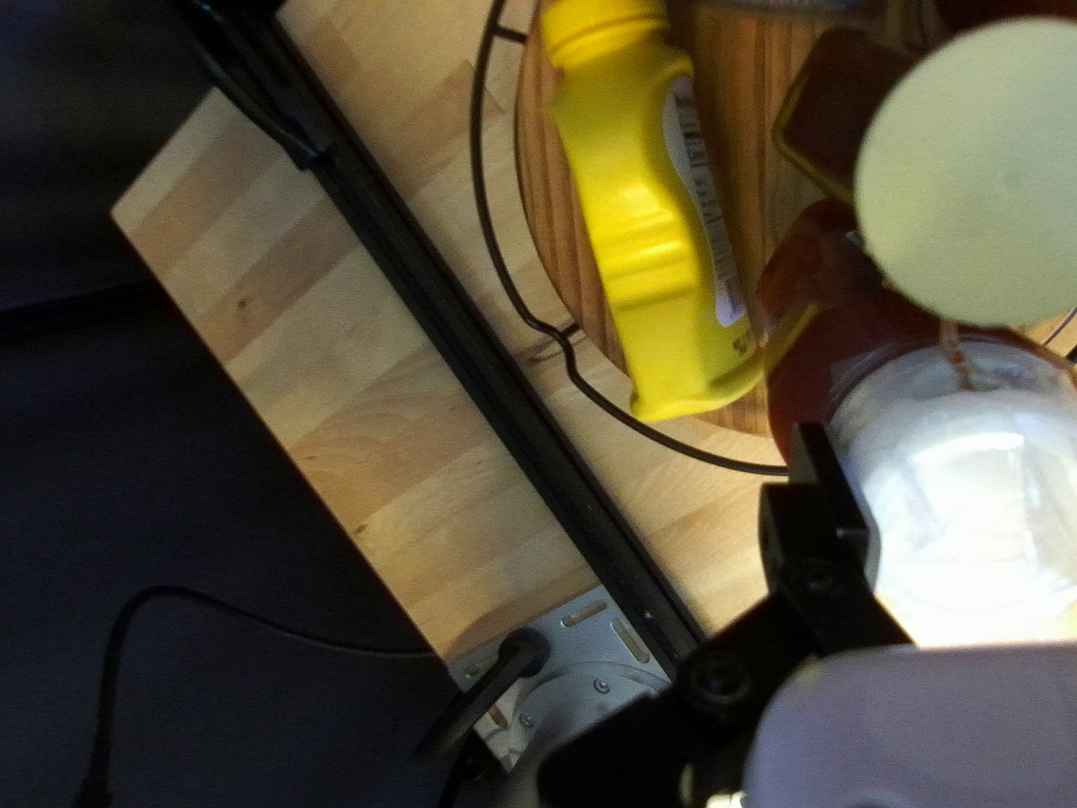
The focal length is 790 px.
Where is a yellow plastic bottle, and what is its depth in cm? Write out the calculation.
Location: (638, 224)
Edges: (583, 217), (713, 185)
Size in the image = sqrt((713 - 583)**2 + (217 - 185)**2) = 134 px
Physical size ~ 4.3 cm
Depth = focal length * physical size / size in the image = 790 * 4.3 / 134 = 25.4 cm
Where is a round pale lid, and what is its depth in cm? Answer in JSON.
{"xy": [1013, 173], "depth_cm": 9.3}
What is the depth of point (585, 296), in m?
0.330
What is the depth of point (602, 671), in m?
0.409
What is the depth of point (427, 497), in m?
0.420
